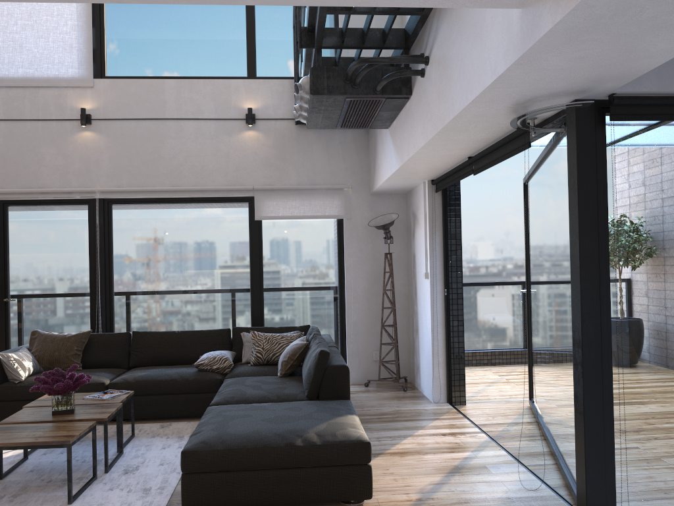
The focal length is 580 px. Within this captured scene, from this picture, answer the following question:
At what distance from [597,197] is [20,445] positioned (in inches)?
129

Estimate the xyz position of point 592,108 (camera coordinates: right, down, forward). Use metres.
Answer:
(1.23, -0.74, 2.82)

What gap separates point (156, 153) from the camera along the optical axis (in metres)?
6.16

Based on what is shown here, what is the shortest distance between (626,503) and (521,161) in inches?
1632

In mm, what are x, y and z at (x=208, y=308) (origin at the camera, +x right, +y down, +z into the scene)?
(-1383, 501, 6271)

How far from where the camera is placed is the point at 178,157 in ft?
20.3

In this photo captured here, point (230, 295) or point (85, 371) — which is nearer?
point (85, 371)

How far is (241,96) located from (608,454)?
4.94 meters

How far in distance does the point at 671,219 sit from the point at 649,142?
39cm

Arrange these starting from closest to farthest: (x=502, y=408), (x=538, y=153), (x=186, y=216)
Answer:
(x=502, y=408) → (x=186, y=216) → (x=538, y=153)

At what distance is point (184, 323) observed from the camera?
625 centimetres

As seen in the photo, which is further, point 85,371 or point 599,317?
point 85,371

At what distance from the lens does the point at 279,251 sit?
6.34m

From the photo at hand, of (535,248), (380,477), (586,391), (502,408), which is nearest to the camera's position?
(586,391)

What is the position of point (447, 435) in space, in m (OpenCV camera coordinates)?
(0.82, 1.29, 4.33)

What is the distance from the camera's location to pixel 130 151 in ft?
20.1

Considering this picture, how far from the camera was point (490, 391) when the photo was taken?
234 inches

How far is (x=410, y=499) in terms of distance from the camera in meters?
3.17

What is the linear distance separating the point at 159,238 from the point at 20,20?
2.65m

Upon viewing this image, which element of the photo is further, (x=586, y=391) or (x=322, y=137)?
(x=322, y=137)

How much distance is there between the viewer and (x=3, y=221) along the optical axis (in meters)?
6.09

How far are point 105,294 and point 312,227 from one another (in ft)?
7.53

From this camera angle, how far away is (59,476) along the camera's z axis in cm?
364
